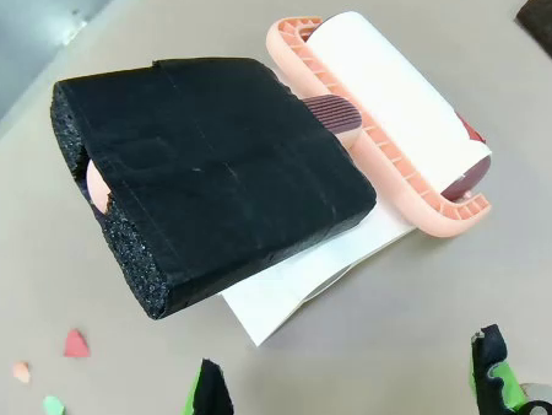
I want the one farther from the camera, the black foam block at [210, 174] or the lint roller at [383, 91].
lint roller
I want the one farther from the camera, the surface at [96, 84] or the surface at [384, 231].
surface at [384, 231]
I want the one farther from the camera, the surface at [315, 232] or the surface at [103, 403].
surface at [103, 403]
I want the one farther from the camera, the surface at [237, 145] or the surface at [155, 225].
surface at [237, 145]
